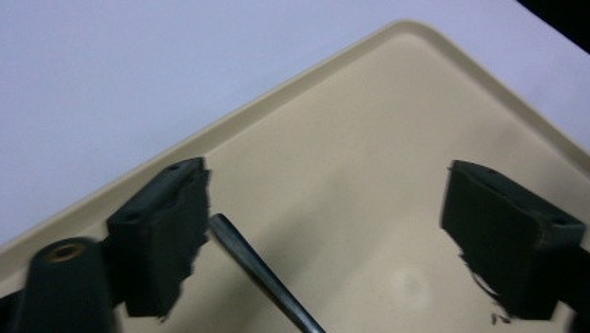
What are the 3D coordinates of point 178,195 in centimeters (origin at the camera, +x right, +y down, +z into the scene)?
(-3.0, 0.7, 8.1)

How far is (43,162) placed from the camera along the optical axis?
0.150 metres

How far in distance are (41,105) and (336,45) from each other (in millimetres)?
198

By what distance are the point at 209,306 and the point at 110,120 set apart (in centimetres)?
11.2

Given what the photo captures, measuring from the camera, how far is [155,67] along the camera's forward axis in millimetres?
194

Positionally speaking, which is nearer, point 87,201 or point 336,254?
point 87,201

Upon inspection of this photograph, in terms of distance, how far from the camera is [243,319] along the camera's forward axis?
13.9 cm

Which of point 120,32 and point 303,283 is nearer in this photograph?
point 303,283

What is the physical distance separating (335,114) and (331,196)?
0.201 ft

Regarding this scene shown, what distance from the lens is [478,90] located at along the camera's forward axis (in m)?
0.261

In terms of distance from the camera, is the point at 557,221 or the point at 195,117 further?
the point at 195,117

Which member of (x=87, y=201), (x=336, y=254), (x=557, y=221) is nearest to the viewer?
(x=557, y=221)

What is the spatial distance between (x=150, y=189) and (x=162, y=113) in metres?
0.114

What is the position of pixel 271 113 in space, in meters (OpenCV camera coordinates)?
(-0.014, -0.033, 0.197)

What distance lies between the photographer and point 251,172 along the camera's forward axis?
174 millimetres

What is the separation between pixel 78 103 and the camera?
0.557ft

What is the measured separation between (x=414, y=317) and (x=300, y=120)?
12.9 centimetres

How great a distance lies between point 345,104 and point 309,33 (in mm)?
73

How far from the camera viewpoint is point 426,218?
0.189 m

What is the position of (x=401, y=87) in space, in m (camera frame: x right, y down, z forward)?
(0.083, -0.062, 0.242)

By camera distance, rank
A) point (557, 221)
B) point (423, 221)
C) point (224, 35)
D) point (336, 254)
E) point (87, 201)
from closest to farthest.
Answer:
point (557, 221)
point (87, 201)
point (336, 254)
point (423, 221)
point (224, 35)

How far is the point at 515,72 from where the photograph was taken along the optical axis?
29.5 cm

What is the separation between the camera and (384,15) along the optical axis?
0.287 meters
